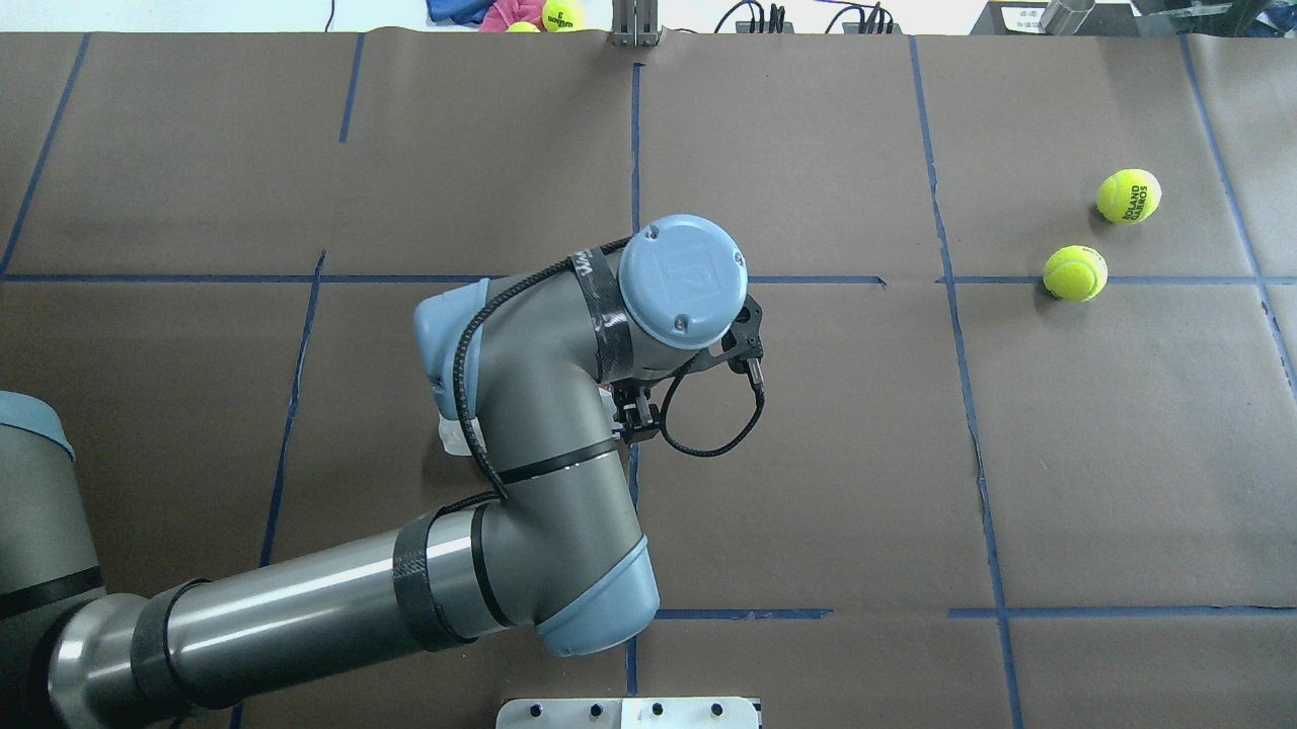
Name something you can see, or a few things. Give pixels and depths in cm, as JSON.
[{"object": "blue cloth", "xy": [469, 12], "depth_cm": 117.0}, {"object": "aluminium frame post", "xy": [633, 22], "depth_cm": 99.0}, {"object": "pink cloth", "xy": [503, 13], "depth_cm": 116.1}, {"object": "spare tennis ball", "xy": [557, 15], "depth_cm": 112.4}]
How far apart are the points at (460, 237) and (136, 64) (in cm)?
57.0
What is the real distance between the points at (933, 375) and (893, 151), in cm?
32.7
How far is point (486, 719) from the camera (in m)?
0.713
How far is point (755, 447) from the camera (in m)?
0.823
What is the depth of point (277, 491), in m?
0.796
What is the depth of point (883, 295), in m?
0.893
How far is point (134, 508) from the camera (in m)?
0.789
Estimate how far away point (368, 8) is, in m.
1.193
